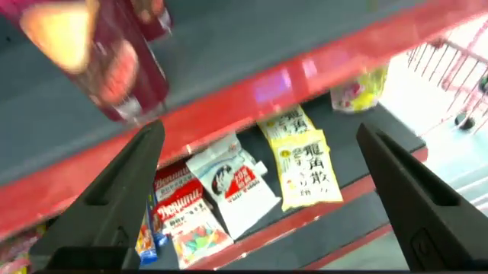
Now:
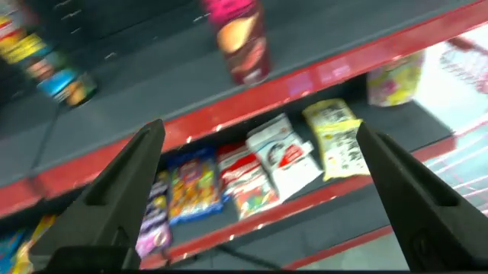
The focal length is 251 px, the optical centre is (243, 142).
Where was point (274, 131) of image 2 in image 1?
[220, 149]
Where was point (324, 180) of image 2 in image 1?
[283, 209]
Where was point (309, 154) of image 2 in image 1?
[263, 178]
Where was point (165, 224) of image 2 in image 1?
out of view
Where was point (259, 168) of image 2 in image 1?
[201, 200]
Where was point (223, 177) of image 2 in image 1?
[159, 213]
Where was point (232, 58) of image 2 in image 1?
[83, 82]
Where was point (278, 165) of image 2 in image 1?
[226, 194]
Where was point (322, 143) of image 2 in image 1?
[279, 161]
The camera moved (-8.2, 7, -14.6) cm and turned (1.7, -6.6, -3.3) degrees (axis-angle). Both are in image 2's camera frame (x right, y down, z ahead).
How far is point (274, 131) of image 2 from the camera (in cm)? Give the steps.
Same point in image 1: (220, 149)
Lens distortion: small
With the camera's turn undone = (220, 149) rotated by (-1.7, 6.6, 3.3) degrees = (248, 156)
Disparity in x = 248 - 274 = -26 px
Pixels from centre = 248 - 243 = 5 px
Depth = (focal length * move right - pixels from centre * move ahead) / disparity = (251 * (-8.2) - 5 * (-14.6)) / (-26) = (-2058.2 - (-73)) / (-26) = -1985.2 / (-26) = 76.4 cm
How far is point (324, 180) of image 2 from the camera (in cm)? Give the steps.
Same point in image 1: (283, 209)
Lens distortion: small
With the camera's turn undone = (283, 209) rotated by (-1.7, 6.6, 3.3) degrees = (309, 222)
Disparity in y = 222 - 180 = 42 px
Pixels from centre = 222 - 142 = 80 px
Depth = (focal length * move down - pixels from centre * move ahead) / disparity = (251 * 7 - 80 * (-14.6)) / 42 = (1757 - (-1168)) / 42 = 2925 / 42 = 69.6 cm
